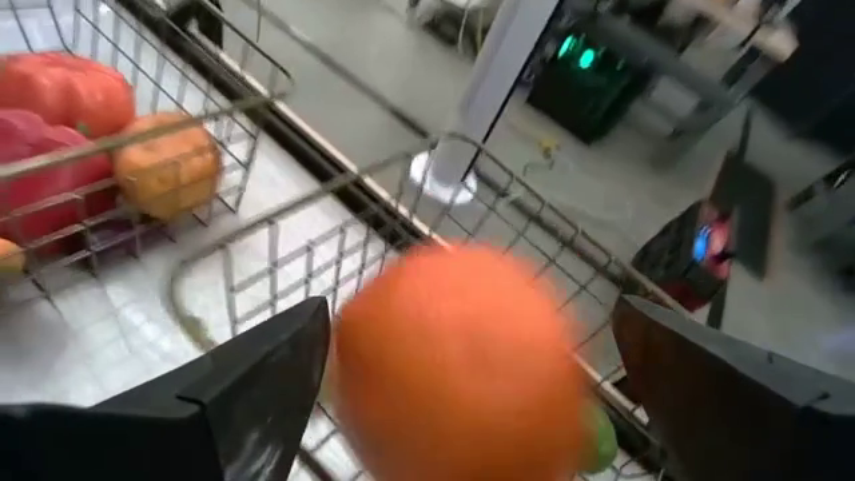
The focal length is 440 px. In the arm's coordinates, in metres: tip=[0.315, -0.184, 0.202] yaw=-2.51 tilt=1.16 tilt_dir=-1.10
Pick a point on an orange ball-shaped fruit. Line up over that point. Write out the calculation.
Orange ball-shaped fruit: pixel (458, 394)
Where the gripper would land: (473, 316)
Gap right in the image ≈ -0.006 m
Gap up in the image ≈ -0.023 m
Image right, in the arm's axes = (cos(yaw), sin(yaw)) = (cos(-2.51), sin(-2.51)) = (-0.807, -0.590)
Image up, in the arm's axes = (-sin(yaw), cos(yaw)) = (0.590, -0.807)
Move = gap right × image right + gap up × image up = -0.006 × (-0.807, -0.590) + (-0.023) × (0.590, -0.807) = (-0.009, 0.022) m
Goal = tip + move = (0.315, -0.184) + (-0.009, 0.022) = (0.306, -0.162) m
Length of the move = √((-0.009)² + 0.022²) = 0.024 m
Already lined up (within 0.02 m)? 0.024 ≥ 0.02, so no
